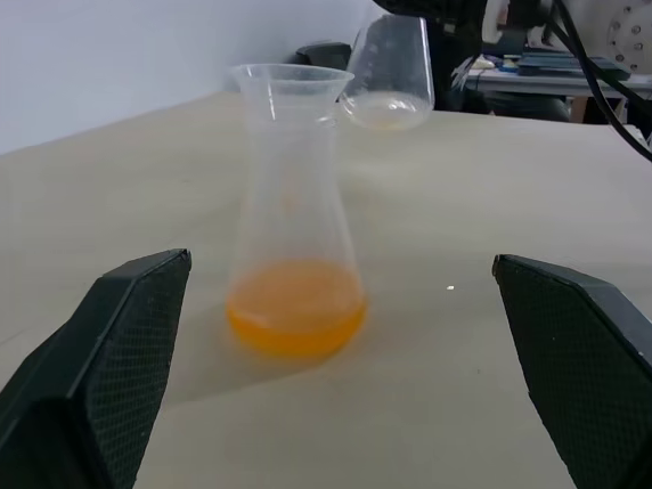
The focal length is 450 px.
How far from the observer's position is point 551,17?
299 millimetres

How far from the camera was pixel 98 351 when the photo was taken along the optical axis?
5.9 centimetres

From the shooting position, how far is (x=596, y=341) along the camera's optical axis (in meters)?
0.069

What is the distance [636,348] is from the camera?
2.46 inches

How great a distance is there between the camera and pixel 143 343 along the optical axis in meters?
0.073

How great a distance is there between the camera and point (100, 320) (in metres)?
0.064

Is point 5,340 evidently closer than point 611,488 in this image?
No

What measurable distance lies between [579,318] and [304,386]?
0.184 meters

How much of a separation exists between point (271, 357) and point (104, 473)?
19.5 cm

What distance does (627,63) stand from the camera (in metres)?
0.302

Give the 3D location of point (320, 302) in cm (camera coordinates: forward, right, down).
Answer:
(25.6, -0.3, 3.3)

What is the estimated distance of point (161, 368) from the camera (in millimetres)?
82

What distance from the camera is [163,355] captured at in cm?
8.4

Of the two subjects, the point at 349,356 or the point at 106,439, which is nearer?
the point at 106,439

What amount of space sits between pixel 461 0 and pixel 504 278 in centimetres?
27.6

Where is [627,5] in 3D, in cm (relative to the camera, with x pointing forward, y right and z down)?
(28.9, 19.5, -15.5)

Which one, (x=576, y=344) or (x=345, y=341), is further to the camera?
(x=345, y=341)

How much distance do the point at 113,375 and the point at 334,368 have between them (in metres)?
0.196

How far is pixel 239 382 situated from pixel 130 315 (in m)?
0.183

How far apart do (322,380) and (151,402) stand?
0.565ft

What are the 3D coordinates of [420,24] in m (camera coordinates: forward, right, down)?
(0.343, 0.072, -0.170)
